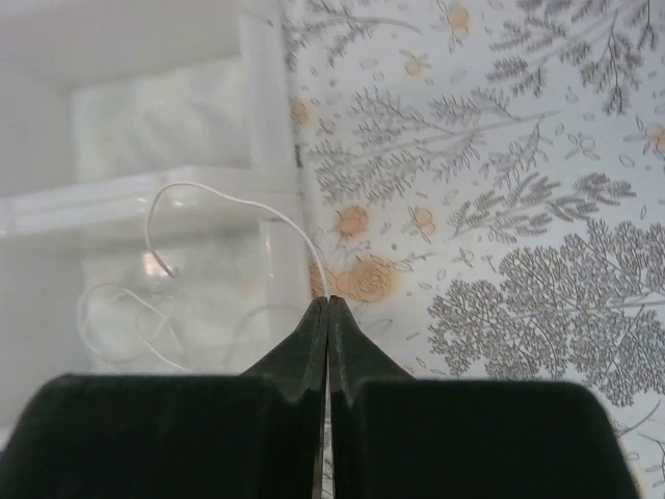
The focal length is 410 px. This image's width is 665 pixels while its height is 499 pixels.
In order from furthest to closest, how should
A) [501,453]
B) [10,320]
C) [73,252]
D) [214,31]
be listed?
[73,252] > [214,31] > [10,320] > [501,453]

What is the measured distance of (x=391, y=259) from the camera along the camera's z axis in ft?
0.848

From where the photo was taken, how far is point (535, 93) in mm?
249

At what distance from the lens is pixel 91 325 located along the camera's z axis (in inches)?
11.34

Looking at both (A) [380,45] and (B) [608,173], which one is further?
(A) [380,45]

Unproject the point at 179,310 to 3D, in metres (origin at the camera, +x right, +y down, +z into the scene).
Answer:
(-0.105, 0.038, 0.278)

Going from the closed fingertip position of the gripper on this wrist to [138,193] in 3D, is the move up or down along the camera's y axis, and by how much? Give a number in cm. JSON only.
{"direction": "up", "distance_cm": 4.9}

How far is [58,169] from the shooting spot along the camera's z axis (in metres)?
0.279

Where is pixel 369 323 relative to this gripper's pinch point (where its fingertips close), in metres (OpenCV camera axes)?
(0.024, 0.025, 0.110)

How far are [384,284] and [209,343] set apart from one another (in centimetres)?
12.4

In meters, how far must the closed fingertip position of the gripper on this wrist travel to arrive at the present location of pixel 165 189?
0.107

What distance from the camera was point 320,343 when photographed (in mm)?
98

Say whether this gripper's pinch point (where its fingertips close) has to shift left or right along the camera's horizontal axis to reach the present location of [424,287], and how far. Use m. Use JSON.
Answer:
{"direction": "right", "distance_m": 0.058}

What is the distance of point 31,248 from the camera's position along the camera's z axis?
0.241 metres

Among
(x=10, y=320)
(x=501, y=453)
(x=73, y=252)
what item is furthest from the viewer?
(x=73, y=252)

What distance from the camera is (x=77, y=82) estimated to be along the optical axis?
28.7 centimetres

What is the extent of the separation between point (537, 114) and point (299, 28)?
165 millimetres

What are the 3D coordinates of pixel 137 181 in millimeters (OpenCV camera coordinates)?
(-96, -36, 201)

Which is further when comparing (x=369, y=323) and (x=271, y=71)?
(x=369, y=323)

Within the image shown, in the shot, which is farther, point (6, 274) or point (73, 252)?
point (73, 252)

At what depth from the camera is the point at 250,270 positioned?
10.68 inches

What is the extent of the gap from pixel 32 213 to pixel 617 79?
33.8 centimetres

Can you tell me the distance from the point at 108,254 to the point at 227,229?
9.0 cm

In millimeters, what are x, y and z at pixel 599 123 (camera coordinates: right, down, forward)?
(160, -78, 242)

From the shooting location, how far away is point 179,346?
27.8cm

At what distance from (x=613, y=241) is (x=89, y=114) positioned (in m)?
0.359

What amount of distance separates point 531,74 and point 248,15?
0.572 ft
